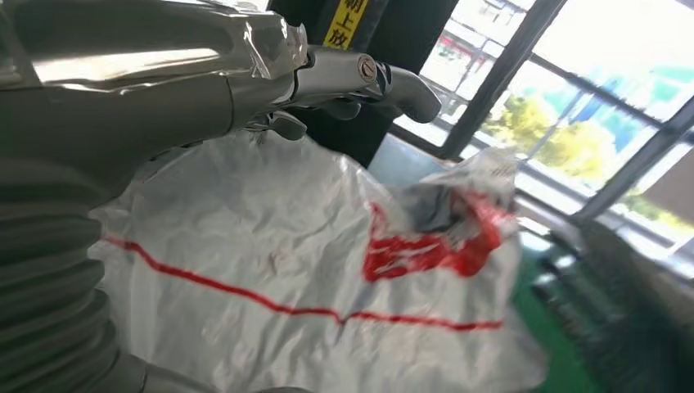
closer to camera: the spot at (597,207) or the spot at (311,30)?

The spot at (311,30)

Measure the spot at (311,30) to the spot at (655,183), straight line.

Roughly 2.92m

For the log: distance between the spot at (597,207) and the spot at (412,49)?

Roughly 2.78m

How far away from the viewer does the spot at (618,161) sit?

Roughly 2.36m

